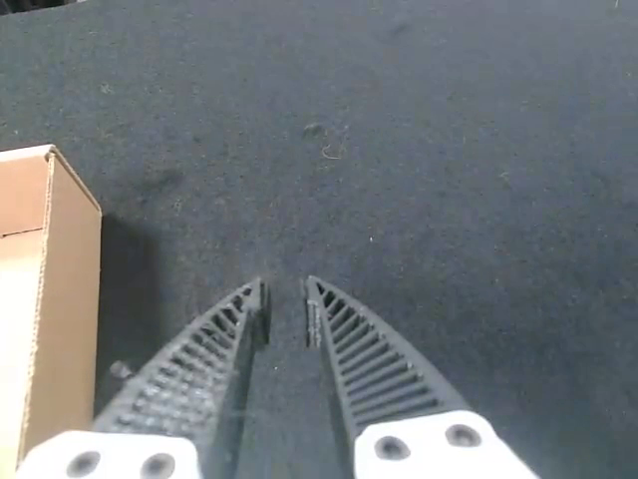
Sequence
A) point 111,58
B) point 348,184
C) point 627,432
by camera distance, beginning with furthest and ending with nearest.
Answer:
point 111,58 > point 348,184 > point 627,432

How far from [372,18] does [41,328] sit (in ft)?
0.938

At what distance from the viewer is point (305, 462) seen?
179 millimetres

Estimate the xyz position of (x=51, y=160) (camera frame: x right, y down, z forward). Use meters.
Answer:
(-0.115, -0.032, 0.199)

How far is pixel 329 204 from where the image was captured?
0.791 feet

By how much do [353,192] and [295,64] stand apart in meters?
0.113

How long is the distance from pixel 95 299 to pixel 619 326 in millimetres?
243

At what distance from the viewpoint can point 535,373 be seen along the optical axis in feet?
0.629

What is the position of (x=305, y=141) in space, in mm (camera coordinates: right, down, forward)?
(-5, -54, 265)

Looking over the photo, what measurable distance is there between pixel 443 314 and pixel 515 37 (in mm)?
210

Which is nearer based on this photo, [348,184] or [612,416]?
[612,416]

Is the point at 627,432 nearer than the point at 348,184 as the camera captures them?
Yes

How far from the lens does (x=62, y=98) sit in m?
0.296

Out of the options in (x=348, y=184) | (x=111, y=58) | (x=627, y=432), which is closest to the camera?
(x=627, y=432)

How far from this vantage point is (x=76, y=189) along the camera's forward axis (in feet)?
0.717

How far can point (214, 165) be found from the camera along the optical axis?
0.259 m

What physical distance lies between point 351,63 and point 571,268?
18.2cm

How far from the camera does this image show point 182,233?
0.236 m

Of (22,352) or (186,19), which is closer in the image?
(22,352)

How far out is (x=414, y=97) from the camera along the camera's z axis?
0.918ft

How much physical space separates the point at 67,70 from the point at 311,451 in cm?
29.0

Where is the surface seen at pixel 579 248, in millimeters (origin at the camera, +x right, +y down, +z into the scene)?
(129, 8, 221)

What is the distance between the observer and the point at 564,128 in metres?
0.261
